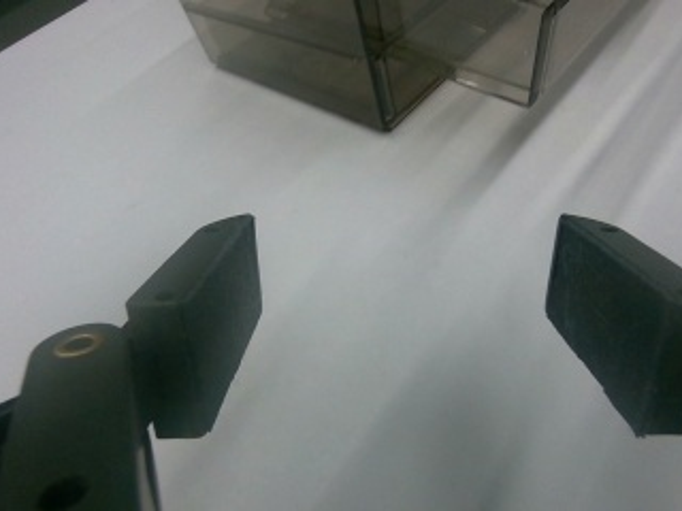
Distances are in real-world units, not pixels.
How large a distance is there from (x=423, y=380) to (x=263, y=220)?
0.093 meters

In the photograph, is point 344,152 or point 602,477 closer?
point 602,477

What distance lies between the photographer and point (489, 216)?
16.3cm

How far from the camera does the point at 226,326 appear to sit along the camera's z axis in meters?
0.091

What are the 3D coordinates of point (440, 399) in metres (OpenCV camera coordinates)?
(0.028, 0.041, 0.130)

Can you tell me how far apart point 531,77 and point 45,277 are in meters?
0.201

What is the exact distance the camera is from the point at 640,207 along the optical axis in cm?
15.0

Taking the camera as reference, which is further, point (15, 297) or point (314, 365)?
point (15, 297)

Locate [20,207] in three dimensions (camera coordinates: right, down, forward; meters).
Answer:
(-0.156, -0.023, 0.236)

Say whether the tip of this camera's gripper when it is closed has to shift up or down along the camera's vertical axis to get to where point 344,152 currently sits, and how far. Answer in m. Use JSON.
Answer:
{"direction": "up", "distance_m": 0.047}

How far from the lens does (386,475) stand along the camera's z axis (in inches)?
4.78

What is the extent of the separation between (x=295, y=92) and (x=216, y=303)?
167 mm

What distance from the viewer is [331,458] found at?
12.8 centimetres

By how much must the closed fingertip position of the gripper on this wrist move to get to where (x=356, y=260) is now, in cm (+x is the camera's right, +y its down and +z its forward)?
(-1.2, 0.0, 5.5)

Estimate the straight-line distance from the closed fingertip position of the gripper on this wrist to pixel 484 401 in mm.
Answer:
47

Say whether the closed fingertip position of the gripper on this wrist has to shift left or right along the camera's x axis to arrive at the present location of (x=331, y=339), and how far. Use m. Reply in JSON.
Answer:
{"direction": "left", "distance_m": 0.021}

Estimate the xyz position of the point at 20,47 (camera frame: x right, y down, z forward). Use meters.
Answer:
(-0.242, -0.158, 0.367)

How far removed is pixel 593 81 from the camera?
0.191 m

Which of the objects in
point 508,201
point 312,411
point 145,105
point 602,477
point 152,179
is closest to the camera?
point 602,477

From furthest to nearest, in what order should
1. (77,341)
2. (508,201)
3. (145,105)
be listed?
1. (145,105)
2. (508,201)
3. (77,341)

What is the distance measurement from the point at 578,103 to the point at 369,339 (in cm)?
13.3

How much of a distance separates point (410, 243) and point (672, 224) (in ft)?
0.284

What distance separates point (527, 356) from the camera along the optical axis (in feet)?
0.428

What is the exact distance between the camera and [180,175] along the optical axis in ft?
0.721

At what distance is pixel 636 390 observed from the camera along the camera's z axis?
73 mm

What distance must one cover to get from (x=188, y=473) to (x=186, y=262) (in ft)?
0.260

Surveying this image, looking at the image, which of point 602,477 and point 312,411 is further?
point 312,411
